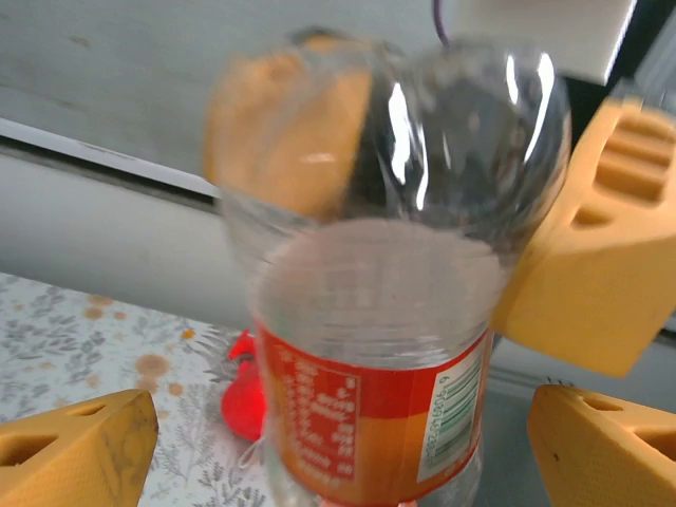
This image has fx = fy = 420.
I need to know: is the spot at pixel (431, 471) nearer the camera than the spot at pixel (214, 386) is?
Yes

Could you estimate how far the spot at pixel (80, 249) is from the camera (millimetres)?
785 millimetres

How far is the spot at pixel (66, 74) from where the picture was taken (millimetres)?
632 millimetres

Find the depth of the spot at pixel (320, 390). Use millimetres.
80 millimetres

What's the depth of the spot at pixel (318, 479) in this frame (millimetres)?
91 millimetres

